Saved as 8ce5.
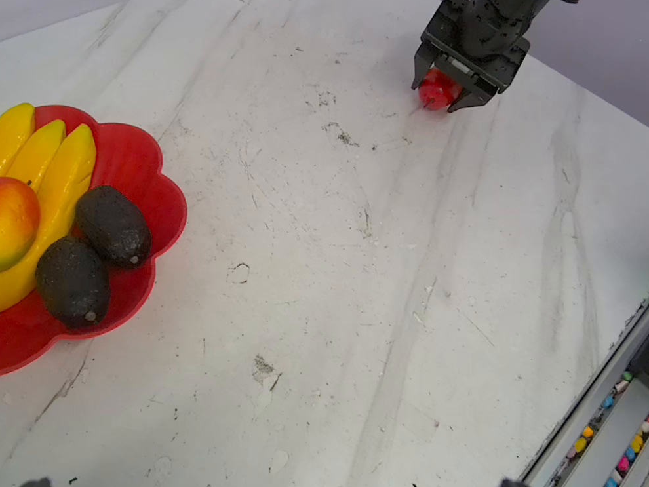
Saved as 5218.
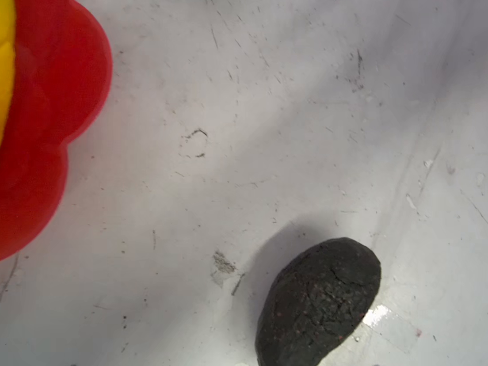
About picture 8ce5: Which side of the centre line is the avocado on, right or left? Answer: Left
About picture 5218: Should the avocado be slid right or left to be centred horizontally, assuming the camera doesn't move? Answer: Left
